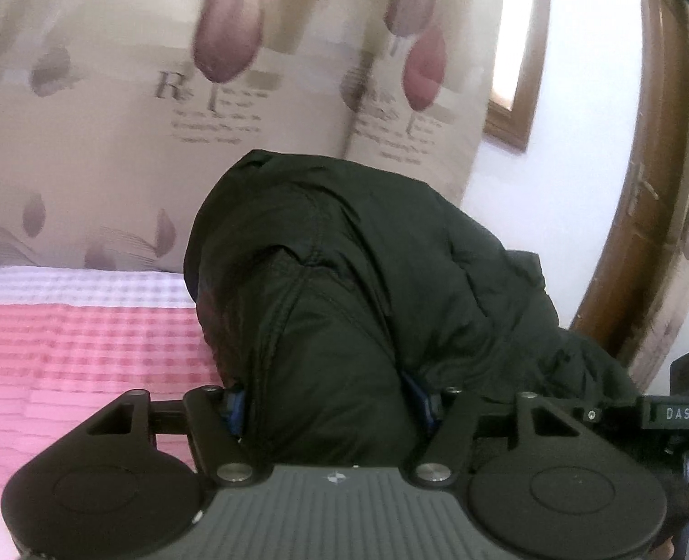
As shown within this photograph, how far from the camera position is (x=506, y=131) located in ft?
1.768

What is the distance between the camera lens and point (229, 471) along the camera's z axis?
58 mm

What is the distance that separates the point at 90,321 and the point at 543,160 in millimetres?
841

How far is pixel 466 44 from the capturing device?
0.418 meters

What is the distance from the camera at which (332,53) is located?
393mm

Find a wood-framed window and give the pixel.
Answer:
[516,72]

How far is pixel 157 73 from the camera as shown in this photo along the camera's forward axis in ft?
1.149

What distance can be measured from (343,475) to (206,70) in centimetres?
42.0

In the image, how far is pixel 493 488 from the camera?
0.051 meters

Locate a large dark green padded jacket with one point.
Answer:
(353, 272)

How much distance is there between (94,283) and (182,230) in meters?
0.161

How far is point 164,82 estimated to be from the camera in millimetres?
361

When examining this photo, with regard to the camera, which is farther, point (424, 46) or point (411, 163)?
point (411, 163)

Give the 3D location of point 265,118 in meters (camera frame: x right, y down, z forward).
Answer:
(-0.104, -0.217, 0.405)

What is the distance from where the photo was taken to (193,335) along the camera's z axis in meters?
0.375

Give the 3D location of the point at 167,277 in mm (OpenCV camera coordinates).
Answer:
(-267, -6, 462)

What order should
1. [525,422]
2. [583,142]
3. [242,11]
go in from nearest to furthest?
[525,422], [242,11], [583,142]

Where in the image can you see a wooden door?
[648,208]

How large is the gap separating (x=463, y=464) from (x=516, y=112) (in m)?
0.662

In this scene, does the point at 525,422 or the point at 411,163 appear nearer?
the point at 525,422
